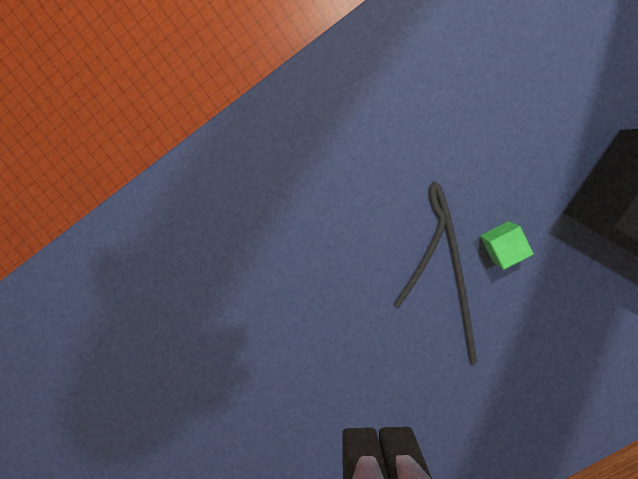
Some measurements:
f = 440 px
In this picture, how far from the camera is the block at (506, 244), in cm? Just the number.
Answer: 38.5
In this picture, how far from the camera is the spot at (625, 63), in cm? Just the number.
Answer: 37.8
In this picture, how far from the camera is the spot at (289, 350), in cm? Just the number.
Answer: 44.3
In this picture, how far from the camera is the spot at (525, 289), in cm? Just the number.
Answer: 42.2
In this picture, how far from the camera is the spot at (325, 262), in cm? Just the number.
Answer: 42.3
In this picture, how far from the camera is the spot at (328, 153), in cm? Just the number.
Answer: 40.3
